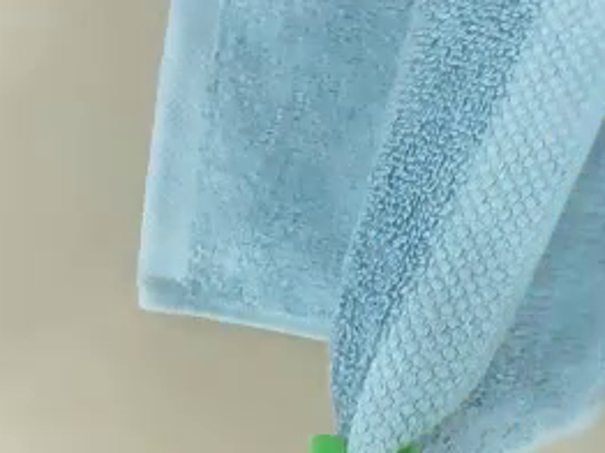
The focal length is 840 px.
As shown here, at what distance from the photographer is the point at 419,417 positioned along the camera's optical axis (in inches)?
5.57

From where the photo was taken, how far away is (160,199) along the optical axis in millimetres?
300

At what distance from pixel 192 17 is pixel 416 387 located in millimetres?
187

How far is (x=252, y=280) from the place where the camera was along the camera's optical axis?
296 mm

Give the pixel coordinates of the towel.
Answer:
[437,88]

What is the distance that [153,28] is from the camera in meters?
0.292

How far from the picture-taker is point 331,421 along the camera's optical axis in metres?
0.299

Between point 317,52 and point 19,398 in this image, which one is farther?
point 19,398

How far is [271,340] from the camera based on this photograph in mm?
299

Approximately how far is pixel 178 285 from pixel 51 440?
0.301 feet

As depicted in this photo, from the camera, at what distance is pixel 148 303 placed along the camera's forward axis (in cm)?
30.8

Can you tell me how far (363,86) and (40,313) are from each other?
0.154 metres

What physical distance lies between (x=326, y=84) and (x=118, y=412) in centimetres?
15.0

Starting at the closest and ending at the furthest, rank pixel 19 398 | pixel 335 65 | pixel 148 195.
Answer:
1. pixel 335 65
2. pixel 148 195
3. pixel 19 398

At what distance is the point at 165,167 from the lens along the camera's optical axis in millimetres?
298

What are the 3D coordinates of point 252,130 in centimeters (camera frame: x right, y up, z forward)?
(-1.7, 3.3, 28.8)

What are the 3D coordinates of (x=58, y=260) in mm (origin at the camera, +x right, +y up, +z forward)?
(-94, -12, 314)

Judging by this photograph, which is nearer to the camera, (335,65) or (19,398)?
(335,65)
